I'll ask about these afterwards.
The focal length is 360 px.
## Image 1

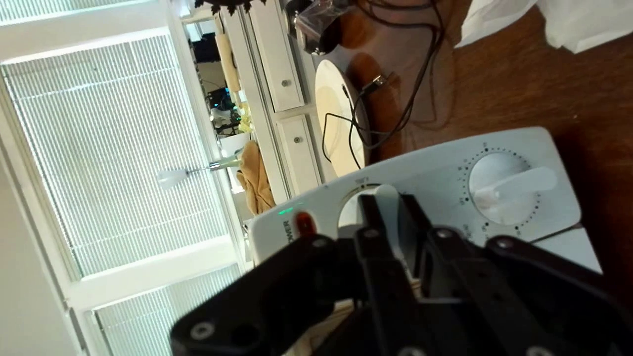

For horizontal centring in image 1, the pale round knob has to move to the left.
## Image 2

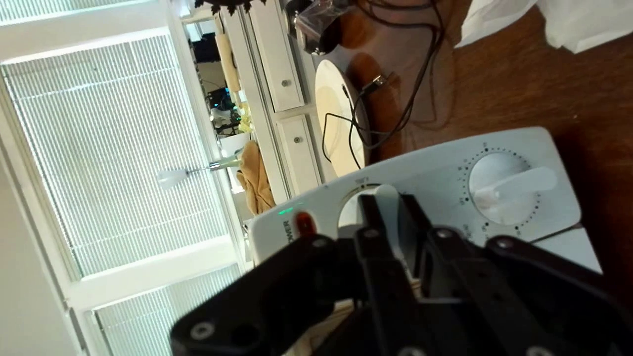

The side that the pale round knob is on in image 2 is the right.
